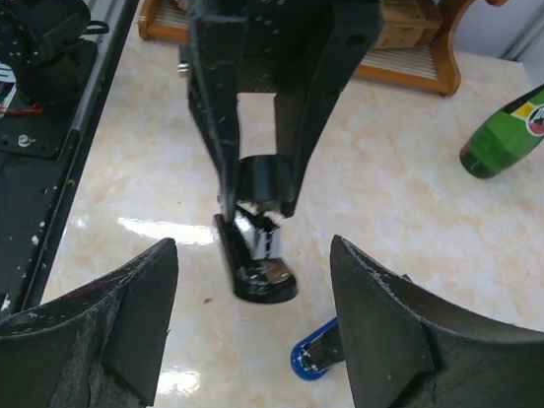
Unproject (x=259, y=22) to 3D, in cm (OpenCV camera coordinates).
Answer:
(-0.5, -7.6, 16.0)

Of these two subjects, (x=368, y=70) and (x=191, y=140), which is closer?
(x=191, y=140)

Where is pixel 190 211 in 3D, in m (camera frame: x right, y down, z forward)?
(-0.091, 0.008, 0.433)

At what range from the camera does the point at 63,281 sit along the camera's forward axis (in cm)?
36.7

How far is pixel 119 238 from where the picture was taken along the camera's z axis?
0.400 m

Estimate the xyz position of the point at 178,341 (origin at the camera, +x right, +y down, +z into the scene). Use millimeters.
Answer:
(-88, 129, 363)

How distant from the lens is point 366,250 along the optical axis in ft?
1.493

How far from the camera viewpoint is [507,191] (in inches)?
21.71

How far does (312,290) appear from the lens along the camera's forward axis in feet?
1.366

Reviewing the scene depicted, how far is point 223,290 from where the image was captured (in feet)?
1.300

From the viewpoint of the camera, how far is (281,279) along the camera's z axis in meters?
0.205

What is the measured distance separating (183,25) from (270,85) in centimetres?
43.4

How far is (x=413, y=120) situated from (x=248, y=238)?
45.6 cm

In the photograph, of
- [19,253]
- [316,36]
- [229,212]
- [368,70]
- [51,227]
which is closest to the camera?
[316,36]

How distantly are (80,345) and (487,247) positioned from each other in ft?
1.730

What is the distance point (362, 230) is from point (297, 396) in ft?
0.662

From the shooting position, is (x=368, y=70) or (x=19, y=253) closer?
(x=19, y=253)

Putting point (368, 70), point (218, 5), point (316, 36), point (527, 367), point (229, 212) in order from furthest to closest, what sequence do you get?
point (368, 70) → point (229, 212) → point (316, 36) → point (218, 5) → point (527, 367)

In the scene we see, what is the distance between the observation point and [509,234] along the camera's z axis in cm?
51.2

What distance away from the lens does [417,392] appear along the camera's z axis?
2.74 inches

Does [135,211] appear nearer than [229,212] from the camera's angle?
No

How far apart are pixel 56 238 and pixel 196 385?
20.4 cm

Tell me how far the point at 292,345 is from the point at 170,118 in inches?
12.27
